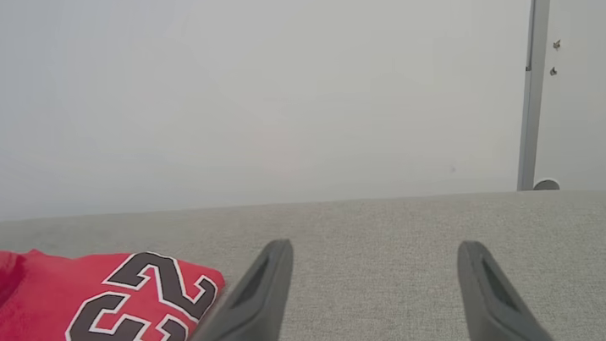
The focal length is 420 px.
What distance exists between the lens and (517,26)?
20.66 inches

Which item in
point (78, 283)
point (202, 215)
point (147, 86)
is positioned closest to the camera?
point (78, 283)

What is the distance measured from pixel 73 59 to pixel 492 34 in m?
0.61

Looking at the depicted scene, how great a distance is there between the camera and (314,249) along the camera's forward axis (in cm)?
39.1

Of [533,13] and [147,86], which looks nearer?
[533,13]

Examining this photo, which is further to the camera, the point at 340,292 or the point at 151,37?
the point at 151,37

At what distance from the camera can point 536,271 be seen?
1.028 feet

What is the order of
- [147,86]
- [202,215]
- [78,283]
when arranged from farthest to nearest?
1. [147,86]
2. [202,215]
3. [78,283]

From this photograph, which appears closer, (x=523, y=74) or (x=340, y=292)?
(x=340, y=292)

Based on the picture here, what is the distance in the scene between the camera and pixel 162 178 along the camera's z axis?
0.74 meters

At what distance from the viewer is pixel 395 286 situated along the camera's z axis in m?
0.32

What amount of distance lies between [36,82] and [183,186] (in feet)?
0.88

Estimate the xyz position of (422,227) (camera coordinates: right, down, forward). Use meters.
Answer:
(0.117, 0.056, 0.398)

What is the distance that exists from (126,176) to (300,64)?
361 millimetres

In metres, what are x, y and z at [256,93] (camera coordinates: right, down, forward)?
(-0.067, -0.114, 0.641)

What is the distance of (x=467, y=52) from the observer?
55.1 cm

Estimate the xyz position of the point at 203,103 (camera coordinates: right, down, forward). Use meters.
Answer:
(-0.149, -0.101, 0.666)

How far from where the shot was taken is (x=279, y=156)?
2.227 feet

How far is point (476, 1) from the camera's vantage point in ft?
1.72

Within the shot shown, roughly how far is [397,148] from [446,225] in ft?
0.83

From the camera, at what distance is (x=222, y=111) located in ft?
2.18

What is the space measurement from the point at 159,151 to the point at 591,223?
622 mm

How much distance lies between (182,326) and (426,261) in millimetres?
195
